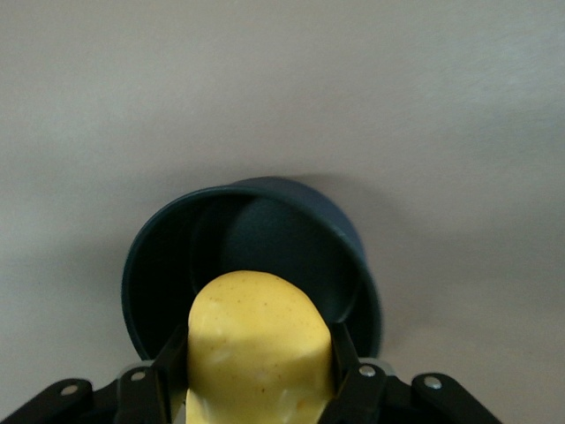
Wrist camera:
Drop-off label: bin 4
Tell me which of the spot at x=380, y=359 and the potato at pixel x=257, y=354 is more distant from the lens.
the spot at x=380, y=359
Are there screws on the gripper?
Yes, there are screws visible on the gripper.
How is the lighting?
The lighting is dim and soft, with faint shadows on the surface.
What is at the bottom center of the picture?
It is a smooth, rounded yellow object that looks like a potato.
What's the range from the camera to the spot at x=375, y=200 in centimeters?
26 centimetres
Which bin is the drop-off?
Bin 4
